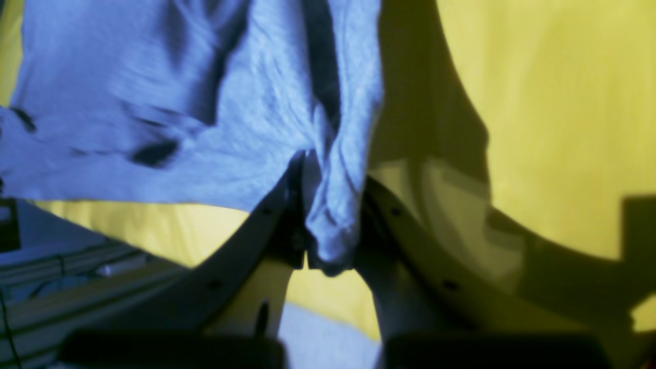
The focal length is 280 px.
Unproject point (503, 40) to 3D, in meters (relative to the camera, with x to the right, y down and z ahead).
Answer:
(0.080, -0.066, 0.127)

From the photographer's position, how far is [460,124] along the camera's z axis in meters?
0.137

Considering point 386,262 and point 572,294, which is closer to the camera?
point 386,262

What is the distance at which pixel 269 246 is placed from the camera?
2.86 inches

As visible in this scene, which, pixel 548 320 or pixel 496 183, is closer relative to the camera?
pixel 548 320

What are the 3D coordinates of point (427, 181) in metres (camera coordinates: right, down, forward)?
(0.052, -0.002, 0.146)

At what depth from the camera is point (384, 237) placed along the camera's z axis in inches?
3.08

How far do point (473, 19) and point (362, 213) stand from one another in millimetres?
113

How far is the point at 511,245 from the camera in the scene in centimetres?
13.0

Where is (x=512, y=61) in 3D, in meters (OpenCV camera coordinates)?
(0.084, -0.056, 0.126)

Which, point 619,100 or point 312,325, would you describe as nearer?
point 619,100

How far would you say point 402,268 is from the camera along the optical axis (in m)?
0.067

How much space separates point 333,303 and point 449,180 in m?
0.109

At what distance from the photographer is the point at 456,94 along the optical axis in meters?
0.137

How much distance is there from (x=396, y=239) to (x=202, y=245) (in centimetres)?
21.4

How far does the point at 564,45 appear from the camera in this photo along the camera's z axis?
0.117 m

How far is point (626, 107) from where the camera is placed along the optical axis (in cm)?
10.8

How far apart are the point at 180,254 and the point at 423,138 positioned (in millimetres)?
236

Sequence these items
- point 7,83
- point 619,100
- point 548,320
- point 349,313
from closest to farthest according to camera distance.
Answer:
point 548,320 < point 619,100 < point 349,313 < point 7,83

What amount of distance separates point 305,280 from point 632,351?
0.536ft

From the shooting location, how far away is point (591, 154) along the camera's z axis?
0.114m

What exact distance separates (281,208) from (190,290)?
3.5 centimetres

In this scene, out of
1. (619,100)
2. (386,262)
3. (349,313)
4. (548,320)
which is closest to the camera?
(548,320)
